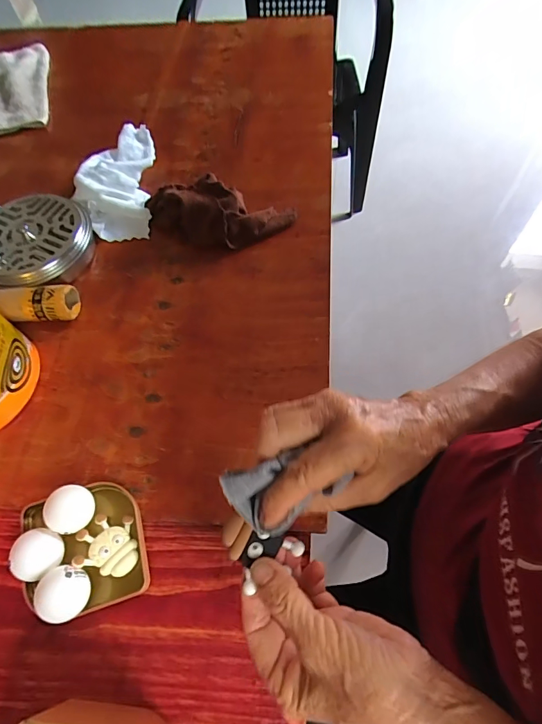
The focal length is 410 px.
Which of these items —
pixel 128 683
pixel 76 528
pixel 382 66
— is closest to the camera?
pixel 128 683

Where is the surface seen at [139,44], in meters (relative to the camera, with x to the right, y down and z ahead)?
(-0.232, -0.562, 0.722)

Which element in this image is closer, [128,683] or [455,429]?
[455,429]

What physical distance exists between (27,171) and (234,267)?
1.193 ft

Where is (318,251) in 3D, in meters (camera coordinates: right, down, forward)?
(0.057, -0.134, 0.493)

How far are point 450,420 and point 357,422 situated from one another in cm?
8.0

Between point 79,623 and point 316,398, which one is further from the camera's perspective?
point 79,623

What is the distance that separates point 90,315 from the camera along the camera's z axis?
0.475 metres

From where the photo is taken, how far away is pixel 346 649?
216mm

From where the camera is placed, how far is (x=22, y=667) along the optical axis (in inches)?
12.52

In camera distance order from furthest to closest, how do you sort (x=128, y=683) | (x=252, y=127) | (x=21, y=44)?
(x=21, y=44), (x=252, y=127), (x=128, y=683)

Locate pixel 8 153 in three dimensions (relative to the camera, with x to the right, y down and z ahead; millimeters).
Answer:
(-384, -304, 597)

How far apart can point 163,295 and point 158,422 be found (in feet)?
0.516

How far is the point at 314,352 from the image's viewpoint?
43.3 centimetres

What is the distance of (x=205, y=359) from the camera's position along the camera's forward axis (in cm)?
43.2

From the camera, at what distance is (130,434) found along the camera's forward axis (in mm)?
398

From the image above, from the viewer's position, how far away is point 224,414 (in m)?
0.407

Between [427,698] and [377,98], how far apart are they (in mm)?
1110

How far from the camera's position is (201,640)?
1.056 ft

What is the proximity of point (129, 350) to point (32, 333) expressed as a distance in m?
0.117

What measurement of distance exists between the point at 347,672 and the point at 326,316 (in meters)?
0.320

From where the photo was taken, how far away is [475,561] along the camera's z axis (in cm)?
33.4

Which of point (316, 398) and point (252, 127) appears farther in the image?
point (252, 127)
